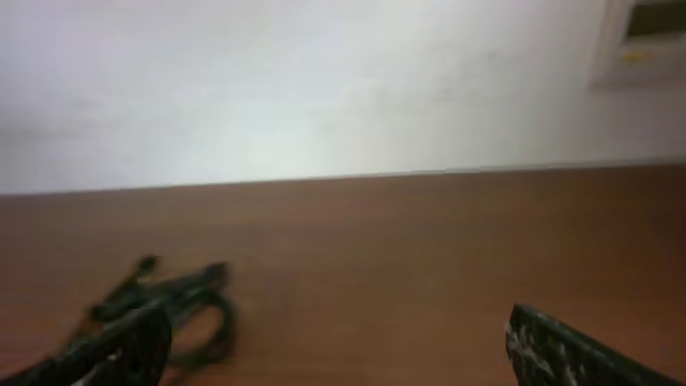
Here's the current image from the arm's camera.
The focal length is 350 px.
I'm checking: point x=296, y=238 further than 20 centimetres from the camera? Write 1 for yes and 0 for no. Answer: 1
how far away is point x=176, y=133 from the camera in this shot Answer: roughly 63.7 centimetres
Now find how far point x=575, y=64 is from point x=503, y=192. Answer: roughly 22.2 centimetres
